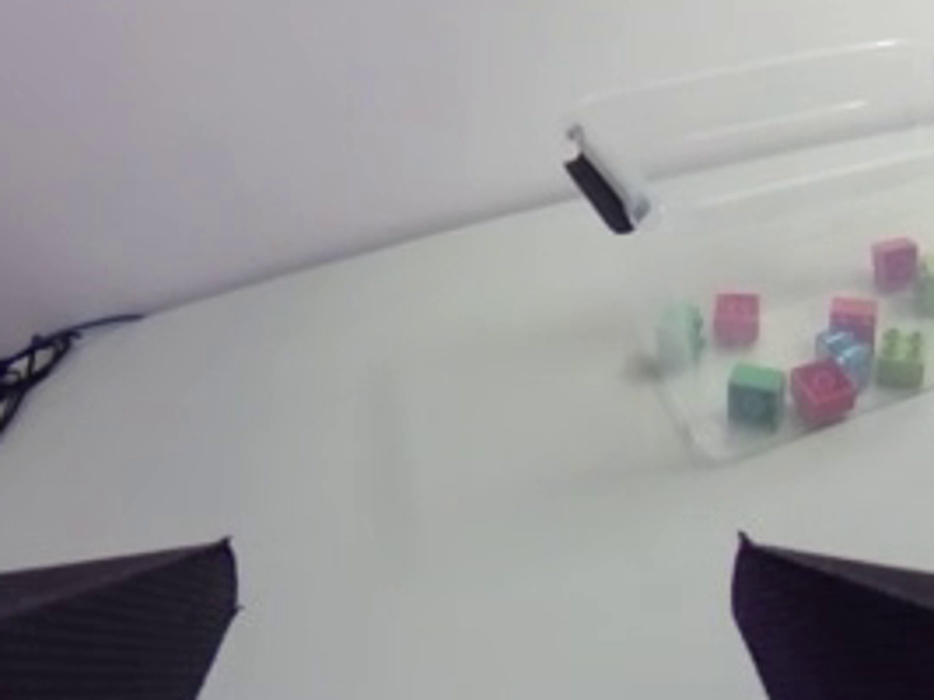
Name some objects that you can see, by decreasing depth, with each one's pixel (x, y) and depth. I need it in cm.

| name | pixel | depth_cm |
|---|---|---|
| red cube | [823, 393] | 42.5 |
| green cube | [900, 355] | 41.9 |
| green cube | [757, 393] | 41.5 |
| blue cube | [844, 348] | 40.6 |
| red cube | [858, 316] | 39.1 |
| green cube | [680, 327] | 38.5 |
| red cube | [736, 316] | 37.8 |
| red cube | [897, 264] | 37.3 |

